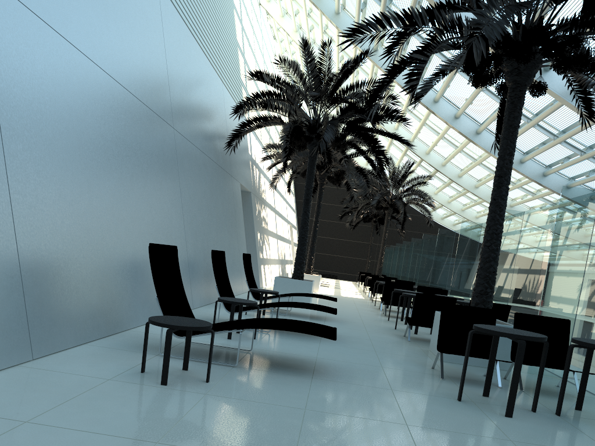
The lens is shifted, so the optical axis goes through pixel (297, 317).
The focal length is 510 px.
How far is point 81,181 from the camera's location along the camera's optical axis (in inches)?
220

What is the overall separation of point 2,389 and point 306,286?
9.81 metres

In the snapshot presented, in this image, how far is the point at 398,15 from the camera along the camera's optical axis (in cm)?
732

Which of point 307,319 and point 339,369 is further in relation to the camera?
point 307,319

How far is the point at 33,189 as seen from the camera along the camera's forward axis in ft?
15.4

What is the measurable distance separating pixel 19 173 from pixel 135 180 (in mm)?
2746

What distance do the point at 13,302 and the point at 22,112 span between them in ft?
5.80

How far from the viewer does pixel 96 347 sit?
17.4 ft

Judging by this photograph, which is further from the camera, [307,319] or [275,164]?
[275,164]

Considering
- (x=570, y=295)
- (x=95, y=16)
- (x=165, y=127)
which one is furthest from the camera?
(x=165, y=127)

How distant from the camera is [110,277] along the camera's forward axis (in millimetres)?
6105

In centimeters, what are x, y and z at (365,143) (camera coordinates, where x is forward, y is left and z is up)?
(1295, -173, 445)

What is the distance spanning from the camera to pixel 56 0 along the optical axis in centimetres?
536

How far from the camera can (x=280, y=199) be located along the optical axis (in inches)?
1053

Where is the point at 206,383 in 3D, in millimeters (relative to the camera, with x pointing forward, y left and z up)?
(4477, 804, -587)

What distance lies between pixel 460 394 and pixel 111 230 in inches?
177

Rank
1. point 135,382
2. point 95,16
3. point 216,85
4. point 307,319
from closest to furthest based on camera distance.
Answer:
1. point 135,382
2. point 95,16
3. point 307,319
4. point 216,85

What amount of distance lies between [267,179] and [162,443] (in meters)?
20.2

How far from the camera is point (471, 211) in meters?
30.4

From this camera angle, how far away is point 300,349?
6.78m

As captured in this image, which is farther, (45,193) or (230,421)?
(45,193)

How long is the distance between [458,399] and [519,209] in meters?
22.2

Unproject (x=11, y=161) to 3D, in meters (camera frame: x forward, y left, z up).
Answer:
(4.39, 2.48, 1.35)
